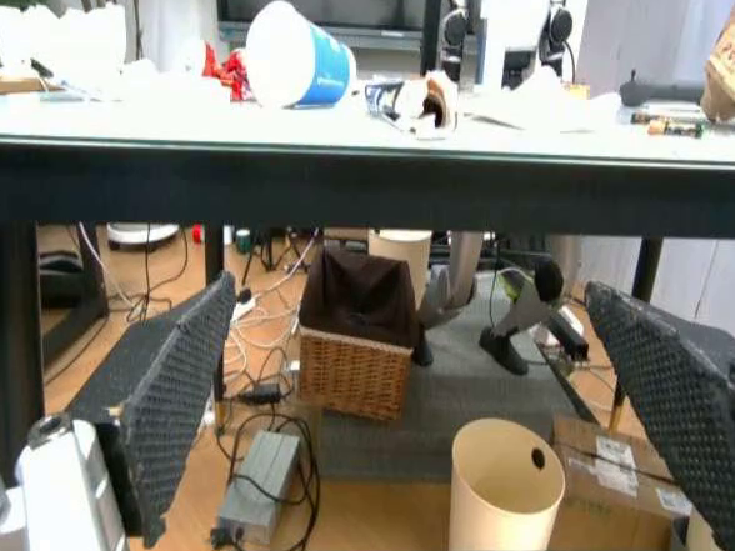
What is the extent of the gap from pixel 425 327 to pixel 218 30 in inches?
79.01

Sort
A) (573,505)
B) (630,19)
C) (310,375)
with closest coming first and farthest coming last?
(573,505) < (310,375) < (630,19)

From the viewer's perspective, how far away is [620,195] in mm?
285

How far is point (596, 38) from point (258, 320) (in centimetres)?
207.0

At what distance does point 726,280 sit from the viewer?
4.667 feet

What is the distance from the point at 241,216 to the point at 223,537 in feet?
2.891

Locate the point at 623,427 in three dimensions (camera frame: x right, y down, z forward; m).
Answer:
(0.841, 0.376, 1.313)

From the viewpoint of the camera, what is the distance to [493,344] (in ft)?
4.745

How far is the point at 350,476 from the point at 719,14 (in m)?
1.739

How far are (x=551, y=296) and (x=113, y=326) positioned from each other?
172.8 centimetres

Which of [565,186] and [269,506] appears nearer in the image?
[565,186]

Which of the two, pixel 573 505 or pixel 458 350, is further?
pixel 458 350

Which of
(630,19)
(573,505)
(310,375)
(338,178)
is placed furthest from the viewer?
(630,19)

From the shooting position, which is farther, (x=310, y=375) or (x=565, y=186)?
(x=310, y=375)

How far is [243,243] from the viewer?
242.9cm

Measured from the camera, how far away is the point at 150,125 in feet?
0.962

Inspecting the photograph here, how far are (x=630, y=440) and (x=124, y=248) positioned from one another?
257.4 cm

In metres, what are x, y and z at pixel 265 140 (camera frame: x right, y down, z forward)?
(-0.068, -0.067, 0.269)

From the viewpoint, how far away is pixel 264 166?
10.61 inches

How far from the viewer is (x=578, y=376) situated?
1576mm

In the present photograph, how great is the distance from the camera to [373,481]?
1.136 m

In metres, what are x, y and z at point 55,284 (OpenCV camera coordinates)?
(-1.325, 0.028, 1.692)

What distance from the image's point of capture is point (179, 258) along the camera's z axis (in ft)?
7.763
